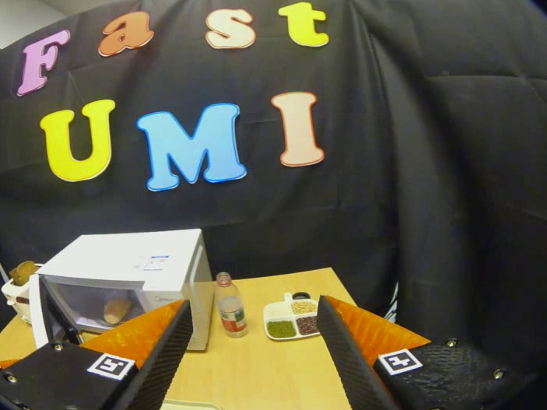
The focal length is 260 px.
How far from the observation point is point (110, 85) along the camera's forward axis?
0.647 m

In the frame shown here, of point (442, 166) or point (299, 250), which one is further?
point (299, 250)

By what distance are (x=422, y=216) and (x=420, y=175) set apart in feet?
0.464

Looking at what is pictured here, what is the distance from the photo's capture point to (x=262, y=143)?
2.734 feet

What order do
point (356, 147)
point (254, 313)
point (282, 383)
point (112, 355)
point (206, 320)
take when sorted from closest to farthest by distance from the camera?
point (112, 355) < point (282, 383) < point (206, 320) < point (254, 313) < point (356, 147)

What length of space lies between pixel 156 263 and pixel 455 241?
0.784 metres

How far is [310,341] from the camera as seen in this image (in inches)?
20.14

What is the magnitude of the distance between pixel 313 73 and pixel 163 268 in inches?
34.37

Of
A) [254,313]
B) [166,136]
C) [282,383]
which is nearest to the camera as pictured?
[282,383]

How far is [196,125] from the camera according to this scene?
30.36 inches

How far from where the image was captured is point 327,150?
871 millimetres

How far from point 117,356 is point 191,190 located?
0.794m

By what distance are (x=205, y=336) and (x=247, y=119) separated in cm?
75.6

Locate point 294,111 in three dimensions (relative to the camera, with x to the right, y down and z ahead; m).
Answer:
(0.080, -0.375, 0.829)

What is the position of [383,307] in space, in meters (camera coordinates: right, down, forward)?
(0.544, 0.561, 1.033)

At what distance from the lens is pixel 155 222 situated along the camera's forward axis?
81.1 cm

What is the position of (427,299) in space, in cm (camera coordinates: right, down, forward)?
(50.9, 34.9, 64.8)

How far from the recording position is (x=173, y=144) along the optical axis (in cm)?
76.7

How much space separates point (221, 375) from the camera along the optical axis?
0.418 meters

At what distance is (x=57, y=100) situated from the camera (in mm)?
589

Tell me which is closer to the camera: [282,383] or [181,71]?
[282,383]

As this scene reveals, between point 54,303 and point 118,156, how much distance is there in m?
0.582

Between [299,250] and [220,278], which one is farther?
[299,250]
